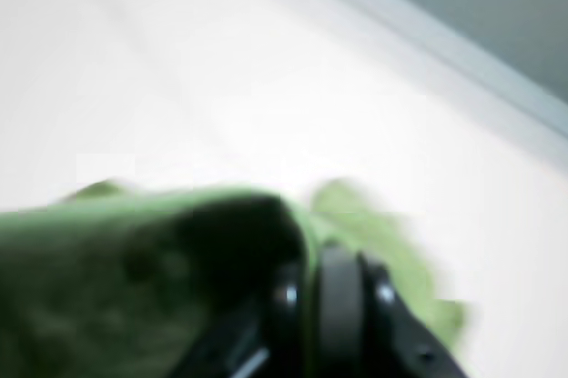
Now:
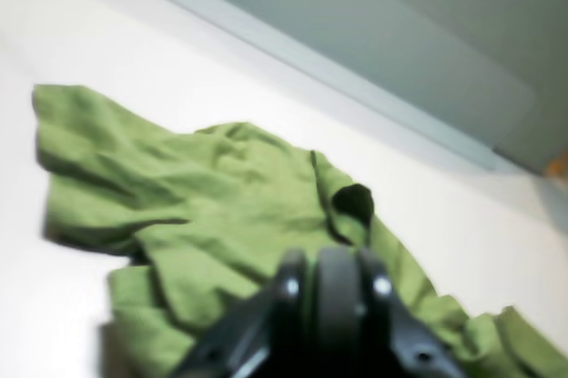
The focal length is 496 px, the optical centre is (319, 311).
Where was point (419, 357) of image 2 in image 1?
on the gripper
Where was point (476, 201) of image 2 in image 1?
out of view
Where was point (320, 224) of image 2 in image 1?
hidden
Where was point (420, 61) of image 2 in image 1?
out of view
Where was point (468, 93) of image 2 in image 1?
out of view
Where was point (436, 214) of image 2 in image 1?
out of view
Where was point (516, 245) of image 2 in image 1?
out of view
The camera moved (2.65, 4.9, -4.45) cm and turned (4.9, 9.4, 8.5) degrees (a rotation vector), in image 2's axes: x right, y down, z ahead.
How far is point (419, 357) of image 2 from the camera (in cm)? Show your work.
In image 1: it moves with the camera, so can't triangulate
Estimated depth ≈ 8.6 cm
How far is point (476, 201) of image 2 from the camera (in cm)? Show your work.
In image 1: out of view, so can't triangulate
Estimated depth ≈ 60.3 cm
